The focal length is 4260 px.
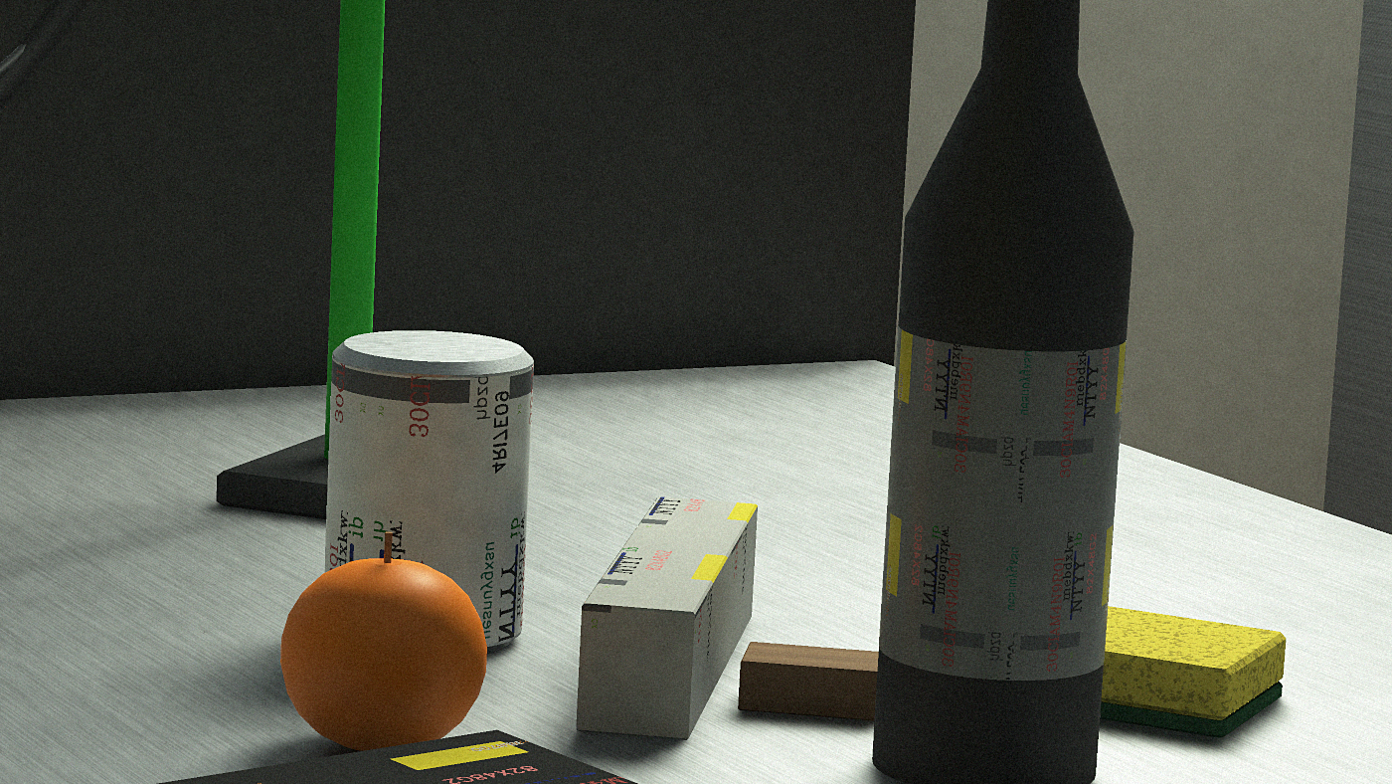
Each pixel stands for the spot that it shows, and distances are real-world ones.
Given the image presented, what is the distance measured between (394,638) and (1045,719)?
0.711ft

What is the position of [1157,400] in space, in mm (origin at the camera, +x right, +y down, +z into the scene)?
(536, 10, 4942)

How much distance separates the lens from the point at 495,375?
1.540 m

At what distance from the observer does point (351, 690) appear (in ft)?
4.571

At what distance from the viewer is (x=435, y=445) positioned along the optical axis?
1536 mm

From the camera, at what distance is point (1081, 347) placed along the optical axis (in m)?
1.387

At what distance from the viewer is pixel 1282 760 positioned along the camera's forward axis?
4.836 ft

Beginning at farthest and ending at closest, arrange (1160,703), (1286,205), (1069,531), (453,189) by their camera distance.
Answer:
(1286,205)
(453,189)
(1160,703)
(1069,531)

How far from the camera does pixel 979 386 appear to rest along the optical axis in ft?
4.546

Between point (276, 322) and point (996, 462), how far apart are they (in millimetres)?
741

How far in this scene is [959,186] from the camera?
4.551ft

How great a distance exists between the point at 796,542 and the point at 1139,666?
0.299 metres

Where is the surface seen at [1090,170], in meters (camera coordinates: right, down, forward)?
(0.129, -0.072, 1.389)

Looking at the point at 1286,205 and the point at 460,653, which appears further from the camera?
the point at 1286,205

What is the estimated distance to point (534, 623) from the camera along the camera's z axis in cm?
161.7

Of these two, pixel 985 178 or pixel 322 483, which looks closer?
pixel 985 178

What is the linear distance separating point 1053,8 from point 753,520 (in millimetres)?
308
